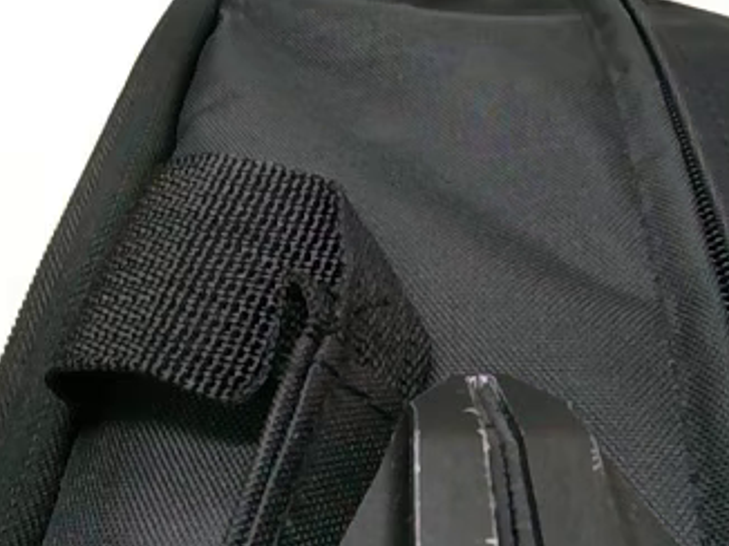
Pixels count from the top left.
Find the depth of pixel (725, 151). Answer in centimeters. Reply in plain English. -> 13.6 cm from the camera.
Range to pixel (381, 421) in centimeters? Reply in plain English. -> Roughly 9.7 cm from the viewpoint.
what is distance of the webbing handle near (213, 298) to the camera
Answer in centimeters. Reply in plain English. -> 10.0 cm, roughly.
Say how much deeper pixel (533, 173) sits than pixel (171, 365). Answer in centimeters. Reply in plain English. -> Something like 4.0 cm.
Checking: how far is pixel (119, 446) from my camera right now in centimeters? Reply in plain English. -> 9.8 cm, roughly.
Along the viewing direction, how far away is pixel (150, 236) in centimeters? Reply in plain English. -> I'd estimate 11.0 cm.
